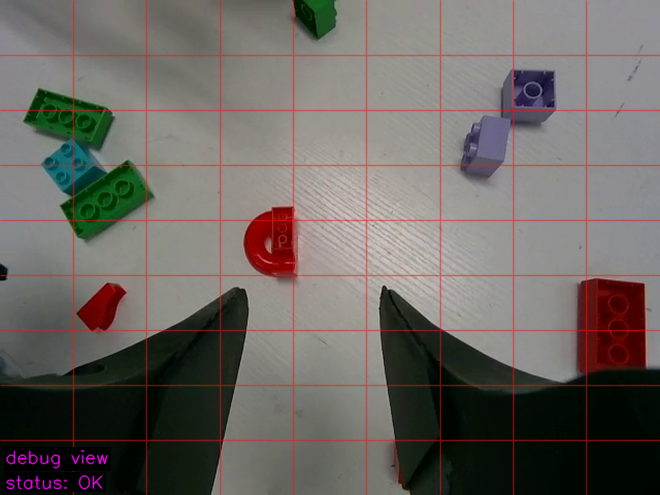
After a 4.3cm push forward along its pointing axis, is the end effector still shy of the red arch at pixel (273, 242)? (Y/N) Y
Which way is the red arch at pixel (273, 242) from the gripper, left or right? Left
